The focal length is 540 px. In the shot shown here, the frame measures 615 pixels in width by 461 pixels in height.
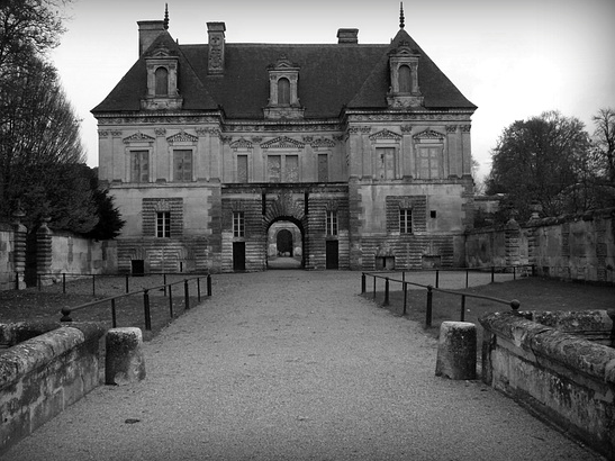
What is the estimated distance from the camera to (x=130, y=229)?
108 ft

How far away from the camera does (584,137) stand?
1777 inches

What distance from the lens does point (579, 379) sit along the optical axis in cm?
428

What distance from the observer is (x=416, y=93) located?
34013 mm

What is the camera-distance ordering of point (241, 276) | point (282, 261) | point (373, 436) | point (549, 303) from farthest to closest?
point (282, 261) > point (241, 276) > point (549, 303) > point (373, 436)

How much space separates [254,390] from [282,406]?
2.42 feet

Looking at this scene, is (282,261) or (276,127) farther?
(282,261)

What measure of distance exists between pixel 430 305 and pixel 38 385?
7633mm

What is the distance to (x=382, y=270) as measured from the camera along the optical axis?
33213mm

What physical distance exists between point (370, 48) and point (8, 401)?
4004 centimetres

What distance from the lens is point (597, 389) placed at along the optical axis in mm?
4024

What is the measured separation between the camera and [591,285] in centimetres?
1799

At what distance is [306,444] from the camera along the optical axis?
451 centimetres

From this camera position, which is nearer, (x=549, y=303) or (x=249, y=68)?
(x=549, y=303)

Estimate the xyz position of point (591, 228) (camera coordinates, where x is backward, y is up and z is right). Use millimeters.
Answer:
(-18057, 59, 9419)

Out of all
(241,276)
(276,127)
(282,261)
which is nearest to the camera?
(241,276)

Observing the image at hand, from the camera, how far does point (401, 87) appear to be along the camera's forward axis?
34122 millimetres

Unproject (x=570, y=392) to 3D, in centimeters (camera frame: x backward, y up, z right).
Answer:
(-446, -133, 215)

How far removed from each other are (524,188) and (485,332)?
131 feet

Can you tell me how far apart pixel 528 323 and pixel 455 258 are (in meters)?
29.3

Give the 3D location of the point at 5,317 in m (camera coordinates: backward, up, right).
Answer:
(-12.90, -2.09, -7.28)

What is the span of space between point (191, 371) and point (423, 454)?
13.0 ft
